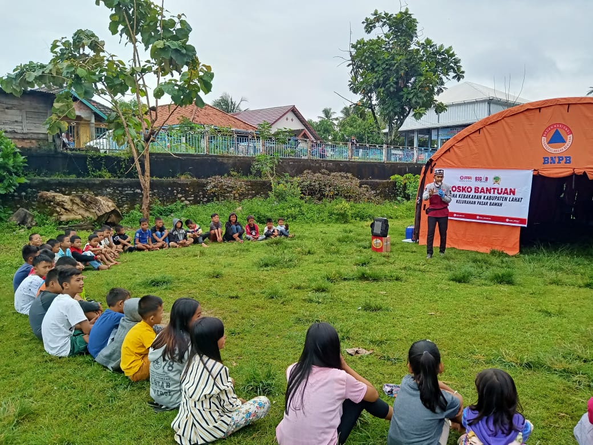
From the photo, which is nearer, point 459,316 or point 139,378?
point 139,378

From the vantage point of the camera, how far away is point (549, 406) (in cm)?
342

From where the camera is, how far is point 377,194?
20.2 m

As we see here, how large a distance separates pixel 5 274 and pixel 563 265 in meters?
10.2

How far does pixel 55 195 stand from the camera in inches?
502

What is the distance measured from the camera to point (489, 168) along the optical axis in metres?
9.73

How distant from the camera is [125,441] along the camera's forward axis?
3.12 meters

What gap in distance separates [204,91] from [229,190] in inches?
215

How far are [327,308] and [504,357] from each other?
2.27 m

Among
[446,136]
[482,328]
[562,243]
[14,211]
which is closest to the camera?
[482,328]

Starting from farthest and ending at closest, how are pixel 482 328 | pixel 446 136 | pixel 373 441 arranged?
pixel 446 136 > pixel 482 328 > pixel 373 441

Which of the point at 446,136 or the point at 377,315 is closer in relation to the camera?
the point at 377,315

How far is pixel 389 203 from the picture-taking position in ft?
63.3

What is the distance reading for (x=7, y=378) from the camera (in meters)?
4.07

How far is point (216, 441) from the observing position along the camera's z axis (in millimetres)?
3105

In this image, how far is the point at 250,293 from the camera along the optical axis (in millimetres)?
6641

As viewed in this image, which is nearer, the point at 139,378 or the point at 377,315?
the point at 139,378

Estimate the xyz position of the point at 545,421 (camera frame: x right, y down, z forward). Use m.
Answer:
(1.83, 1.46, 3.24)

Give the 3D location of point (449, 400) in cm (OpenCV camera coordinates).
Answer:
(97, 113, 281)

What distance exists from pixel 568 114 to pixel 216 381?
8.72m

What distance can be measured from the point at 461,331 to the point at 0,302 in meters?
6.35

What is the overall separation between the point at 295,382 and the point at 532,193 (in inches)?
475

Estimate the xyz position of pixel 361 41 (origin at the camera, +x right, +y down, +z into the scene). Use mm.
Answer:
(3862, -10769, 26297)
